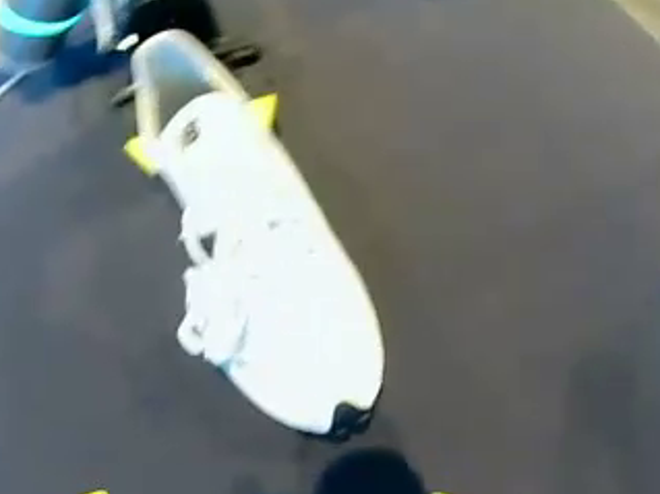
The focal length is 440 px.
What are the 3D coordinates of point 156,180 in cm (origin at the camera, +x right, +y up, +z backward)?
(-15.0, 6.4, -36.2)

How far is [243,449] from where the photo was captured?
0.869 ft

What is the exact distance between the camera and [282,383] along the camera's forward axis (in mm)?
229

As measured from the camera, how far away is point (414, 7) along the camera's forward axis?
0.450 metres

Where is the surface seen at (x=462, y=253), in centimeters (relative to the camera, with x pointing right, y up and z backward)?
(9.9, -0.2, -31.8)

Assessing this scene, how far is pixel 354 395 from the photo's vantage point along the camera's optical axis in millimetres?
227

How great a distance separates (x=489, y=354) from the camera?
286mm

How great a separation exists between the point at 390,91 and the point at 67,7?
349 millimetres

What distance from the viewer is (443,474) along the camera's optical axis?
0.829 feet

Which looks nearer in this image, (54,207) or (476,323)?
(476,323)

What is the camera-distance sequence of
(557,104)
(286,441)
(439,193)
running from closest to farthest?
(286,441) → (439,193) → (557,104)

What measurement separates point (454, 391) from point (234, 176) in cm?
19.7

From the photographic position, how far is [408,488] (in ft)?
0.820

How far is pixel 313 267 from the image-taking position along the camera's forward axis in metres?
0.242

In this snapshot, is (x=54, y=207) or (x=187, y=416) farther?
(x=54, y=207)

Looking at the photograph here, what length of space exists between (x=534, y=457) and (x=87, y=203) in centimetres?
42.6

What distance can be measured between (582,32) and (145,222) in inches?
21.95

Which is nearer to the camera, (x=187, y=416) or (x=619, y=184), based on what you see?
(x=187, y=416)

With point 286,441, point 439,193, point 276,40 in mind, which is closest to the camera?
point 286,441

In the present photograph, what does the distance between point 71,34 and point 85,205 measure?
341mm

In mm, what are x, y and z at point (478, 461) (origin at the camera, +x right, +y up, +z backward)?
(105, -138, -255)

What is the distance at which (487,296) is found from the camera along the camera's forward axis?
0.303 metres

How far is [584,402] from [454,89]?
0.957 feet
